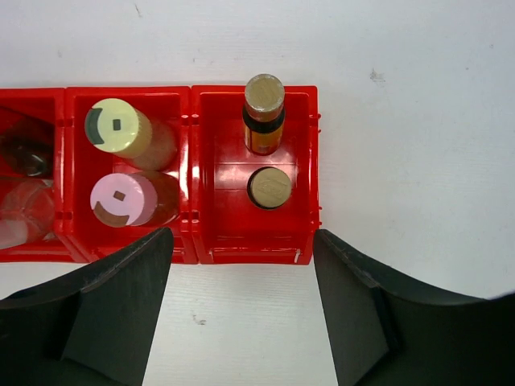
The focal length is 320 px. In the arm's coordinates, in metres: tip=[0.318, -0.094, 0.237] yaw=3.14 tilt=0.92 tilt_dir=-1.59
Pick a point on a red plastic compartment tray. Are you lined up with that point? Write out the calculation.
Red plastic compartment tray: at (219, 227)
Going straight down, the gripper lands at: (247, 219)
Error right in the picture: about -0.032 m
Error up in the picture: about -0.009 m
Picture right, in the arm's axes = (cos(yaw), sin(yaw)) = (cos(3.14), sin(3.14)) = (-1.000, 0.002)
Picture up, in the arm's axes = (-sin(yaw), cos(yaw)) = (-0.002, -1.000)
Move = error right * picture right + error up * picture up = -0.032 * (-1.000, 0.002) + (-0.009) * (-0.002, -1.000) = (0.032, 0.009) m
New position = tip + move = (0.318, -0.094) + (0.032, 0.009) = (0.350, -0.085) m
Distance to move = sqrt(0.032^2 + 0.009^2) = 0.033 m
Lined up (within 0.02 m)? 0.033 >= 0.02, so no
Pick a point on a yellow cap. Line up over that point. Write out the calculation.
Yellow cap: at (118, 130)
Going straight down, the gripper lands at: (247, 219)
Error right in the picture: about -0.108 m
Error up in the picture: about 0.077 m
Picture right, in the arm's axes = (cos(yaw), sin(yaw)) = (cos(3.14), sin(3.14)) = (-1.000, 0.002)
Picture up, in the arm's axes = (-sin(yaw), cos(yaw)) = (-0.002, -1.000)
Move = error right * picture right + error up * picture up = -0.108 * (-1.000, 0.002) + 0.077 * (-0.002, -1.000) = (0.108, -0.077) m
New position = tip + move = (0.318, -0.094) + (0.108, -0.077) = (0.426, -0.171) m
Distance to move = sqrt(0.108^2 + (-0.077)^2) = 0.133 m
Lined up already (within 0.02 m)? 0.133 >= 0.02, so no
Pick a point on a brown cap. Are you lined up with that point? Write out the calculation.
Brown cap: at (263, 88)
Going straight down, the gripper lands at: (247, 219)
Error right in the picture: about 0.012 m
Error up in the picture: about 0.095 m
Picture right, in the arm's axes = (cos(yaw), sin(yaw)) = (cos(3.14), sin(3.14)) = (-1.000, 0.002)
Picture up, in the arm's axes = (-sin(yaw), cos(yaw)) = (-0.002, -1.000)
Move = error right * picture right + error up * picture up = 0.012 * (-1.000, 0.002) + 0.095 * (-0.002, -1.000) = (-0.012, -0.095) m
New position = tip + move = (0.318, -0.094) + (-0.012, -0.095) = (0.306, -0.189) m
Distance to move = sqrt((-0.012)^2 + (-0.095)^2) = 0.096 m
Lined up (within 0.02 m)? 0.096 >= 0.02, so no
